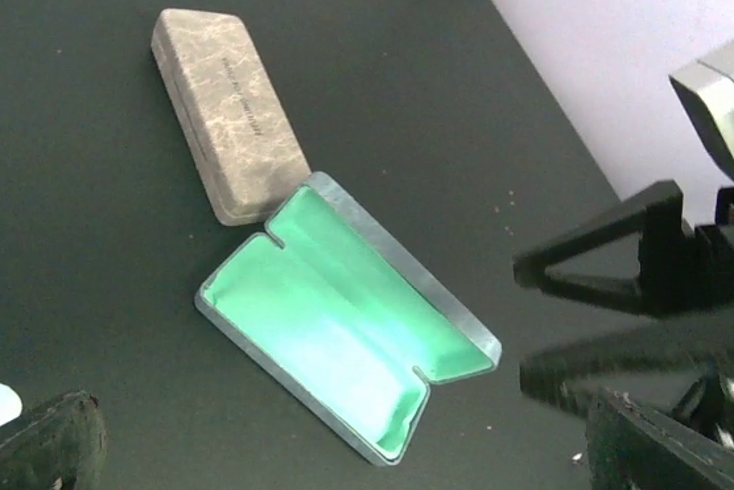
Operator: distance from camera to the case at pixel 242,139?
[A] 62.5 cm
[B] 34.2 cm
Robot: B
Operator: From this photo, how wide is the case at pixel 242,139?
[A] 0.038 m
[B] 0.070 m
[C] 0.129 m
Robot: B
